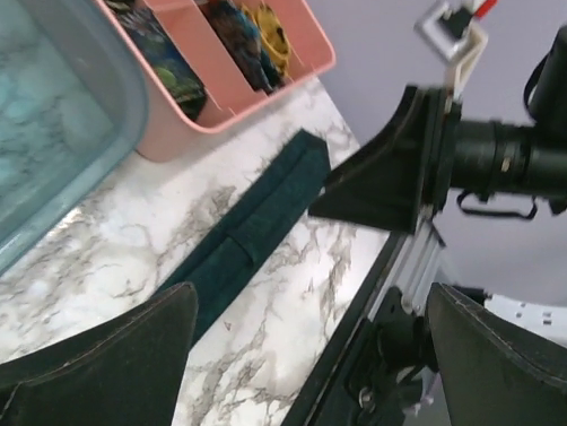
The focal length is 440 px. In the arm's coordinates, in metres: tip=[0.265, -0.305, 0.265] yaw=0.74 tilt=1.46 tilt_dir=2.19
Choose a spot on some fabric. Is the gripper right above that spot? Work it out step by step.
Fabric: pixel (220, 266)
Spot straight below the gripper: (50, 393)
Error right in the picture ≈ 0.109 m
Error up in the picture ≈ 0.132 m
Picture right, in the arm's axes = (cos(yaw), sin(yaw)) = (cos(0.74), sin(0.74)) = (0.738, 0.674)
Picture up, in the arm's axes = (-sin(yaw), cos(yaw)) = (-0.674, 0.738)
Move = error right × picture right + error up × picture up = 0.109 × (0.738, 0.674) + 0.132 × (-0.674, 0.738) = (-0.009, 0.171) m
Goal = tip + move = (0.265, -0.305) + (-0.009, 0.171) = (0.256, -0.134) m
Distance to move = √((-0.009)² + 0.171²) = 0.171 m
Lined up (within 0.02 m)? 0.171 ≥ 0.02, so no
